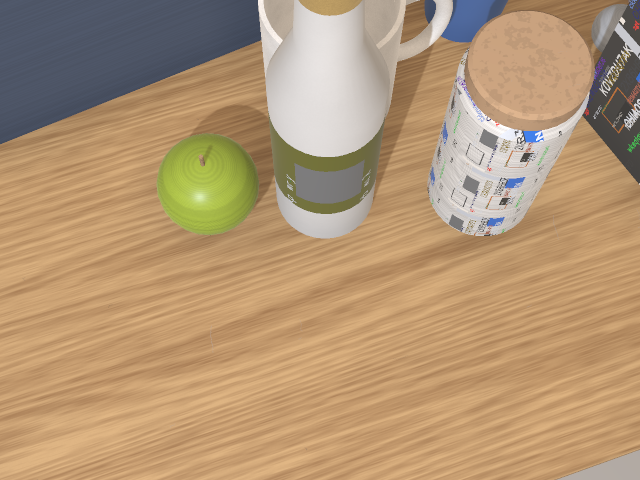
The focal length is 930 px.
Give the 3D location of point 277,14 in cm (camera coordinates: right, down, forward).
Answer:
(-2.5, -13.4, 55.2)

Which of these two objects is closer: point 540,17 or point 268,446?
point 540,17

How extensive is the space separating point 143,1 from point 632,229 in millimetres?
321

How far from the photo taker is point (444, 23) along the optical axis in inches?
22.04

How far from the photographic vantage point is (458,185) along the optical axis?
0.512m

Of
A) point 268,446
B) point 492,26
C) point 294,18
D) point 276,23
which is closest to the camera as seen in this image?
point 294,18

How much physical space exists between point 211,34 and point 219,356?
202 millimetres

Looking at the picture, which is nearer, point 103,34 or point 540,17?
point 540,17

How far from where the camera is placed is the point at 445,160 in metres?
0.509

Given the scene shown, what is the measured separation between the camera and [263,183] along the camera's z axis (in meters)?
0.578

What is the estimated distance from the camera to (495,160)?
465 mm

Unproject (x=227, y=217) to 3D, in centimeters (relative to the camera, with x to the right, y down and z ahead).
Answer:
(-5.3, -1.3, 53.0)

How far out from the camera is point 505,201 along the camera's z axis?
51.0cm

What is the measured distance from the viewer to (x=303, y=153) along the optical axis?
0.460 metres

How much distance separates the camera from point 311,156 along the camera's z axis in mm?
460

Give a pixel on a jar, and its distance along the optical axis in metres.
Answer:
[508,119], 0.431 metres

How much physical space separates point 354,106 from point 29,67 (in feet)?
0.701

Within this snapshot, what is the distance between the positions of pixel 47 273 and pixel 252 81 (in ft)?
0.584
